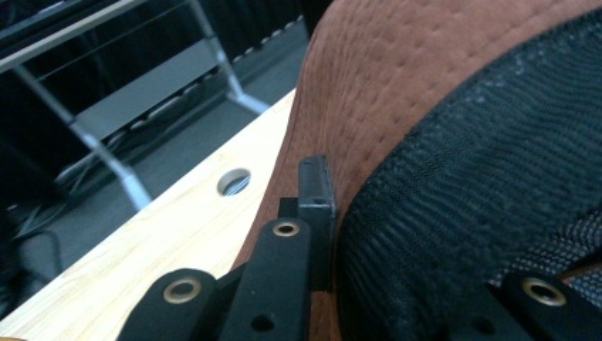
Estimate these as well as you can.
The hat at (x=398, y=78) and the point at (x=4, y=147) sit about 1.800m from each other.
The point at (x=142, y=104) and the point at (x=132, y=17) sit about 0.404m from each other.
The point at (x=352, y=216) and the point at (x=148, y=34) sit about 1.777m from each other.
The point at (x=84, y=286) and the point at (x=405, y=141) sit about 0.448m from each other.
The range from the camera to the hat at (x=398, y=78) is 0.078m.
The point at (x=352, y=216) is at a depth of 0.076m.
Between the point at (x=405, y=141) and the point at (x=142, y=104), the more distant from the lens is the point at (x=142, y=104).
Seen from the camera, the point at (x=148, y=34) lies at a depth of 1.521m.
